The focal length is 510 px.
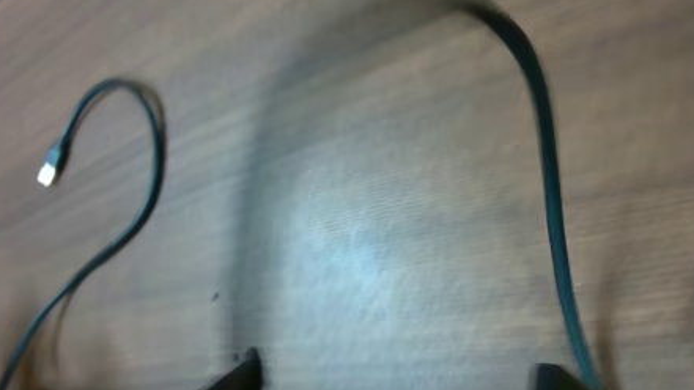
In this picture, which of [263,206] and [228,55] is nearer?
[263,206]

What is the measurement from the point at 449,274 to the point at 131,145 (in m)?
0.26

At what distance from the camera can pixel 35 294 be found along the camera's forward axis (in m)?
0.42

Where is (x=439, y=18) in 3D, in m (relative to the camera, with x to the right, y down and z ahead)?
(0.045, -0.084, 0.241)

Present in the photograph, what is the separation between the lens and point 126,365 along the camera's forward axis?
344 mm

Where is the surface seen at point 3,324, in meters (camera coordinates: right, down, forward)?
(-0.278, 0.106, 0.447)

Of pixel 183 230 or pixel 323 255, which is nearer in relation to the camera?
pixel 323 255

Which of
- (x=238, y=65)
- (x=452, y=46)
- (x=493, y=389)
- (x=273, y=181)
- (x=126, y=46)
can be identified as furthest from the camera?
(x=126, y=46)

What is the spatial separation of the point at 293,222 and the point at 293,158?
3.5cm

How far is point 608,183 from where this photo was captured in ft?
0.61

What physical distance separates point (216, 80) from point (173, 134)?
0.157 ft

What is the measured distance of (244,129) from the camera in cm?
31.0

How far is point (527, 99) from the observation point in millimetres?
209

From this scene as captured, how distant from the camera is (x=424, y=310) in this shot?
0.736 ft

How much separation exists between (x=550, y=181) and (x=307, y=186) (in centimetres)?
12.7

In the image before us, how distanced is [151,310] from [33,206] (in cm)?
18.4

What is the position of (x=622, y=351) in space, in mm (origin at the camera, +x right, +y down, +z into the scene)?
(100, 57, 174)

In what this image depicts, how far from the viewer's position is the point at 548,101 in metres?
0.20

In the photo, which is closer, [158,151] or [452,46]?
[452,46]

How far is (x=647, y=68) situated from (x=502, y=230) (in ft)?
0.28

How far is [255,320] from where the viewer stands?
0.28 m

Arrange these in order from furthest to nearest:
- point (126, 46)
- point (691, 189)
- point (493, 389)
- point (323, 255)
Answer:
point (126, 46)
point (323, 255)
point (493, 389)
point (691, 189)

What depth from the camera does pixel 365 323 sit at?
241mm
